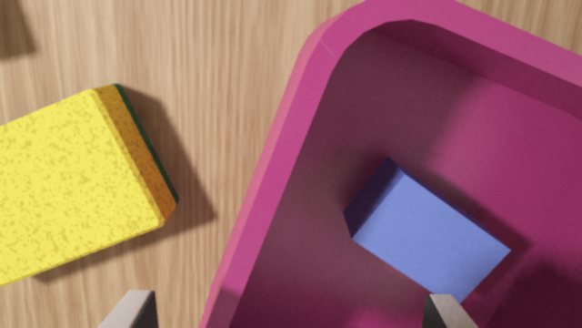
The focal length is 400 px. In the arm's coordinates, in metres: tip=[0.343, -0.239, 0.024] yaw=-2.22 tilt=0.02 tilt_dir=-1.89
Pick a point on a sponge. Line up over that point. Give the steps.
Sponge: at (76, 182)
Where the gripper would land: (288, 195)
Error right in the picture ≈ -0.094 m
Error up in the picture ≈ 0.016 m
Picture right, in the arm's axes = (cos(yaw), sin(yaw)) = (cos(-2.22), sin(-2.22)) = (-0.605, -0.797)
Picture up, in the arm's axes = (-sin(yaw), cos(yaw)) = (0.797, -0.605)
Move = error right × picture right + error up × picture up = -0.094 × (-0.605, -0.797) + 0.016 × (0.797, -0.605) = (0.070, 0.065) m
Target = tip + move = (0.343, -0.239) + (0.070, 0.065) = (0.413, -0.174) m
Length of the move = √(0.070² + 0.065²) = 0.096 m
Lined up to begin with (within 0.02 m)? 0.096 ≥ 0.02, so no
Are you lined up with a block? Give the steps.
Block: at (422, 232)
Where the gripper would land: (288, 195)
Error right in the picture ≈ 0.061 m
Error up in the picture ≈ -0.006 m
Picture right, in the arm's axes = (cos(yaw), sin(yaw)) = (cos(-2.22), sin(-2.22)) = (-0.605, -0.797)
Picture up, in the arm's axes = (-sin(yaw), cos(yaw)) = (0.797, -0.605)
Move = error right × picture right + error up × picture up = 0.061 × (-0.605, -0.797) + (-0.006) × (0.797, -0.605) = (-0.042, -0.045) m
Target = tip + move = (0.343, -0.239) + (-0.042, -0.045) = (0.301, -0.284) m
Length of the move = √((-0.042)² + (-0.045)²) = 0.062 m
Lined up (within 0.02 m)? 0.062 ≥ 0.02, so no
